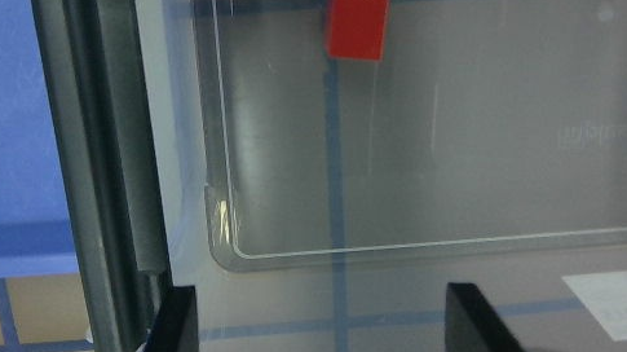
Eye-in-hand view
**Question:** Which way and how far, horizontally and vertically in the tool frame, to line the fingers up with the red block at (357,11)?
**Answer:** right by 3.3 centimeters, then up by 8.6 centimeters

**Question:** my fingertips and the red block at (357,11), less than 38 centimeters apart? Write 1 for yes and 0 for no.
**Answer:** 1

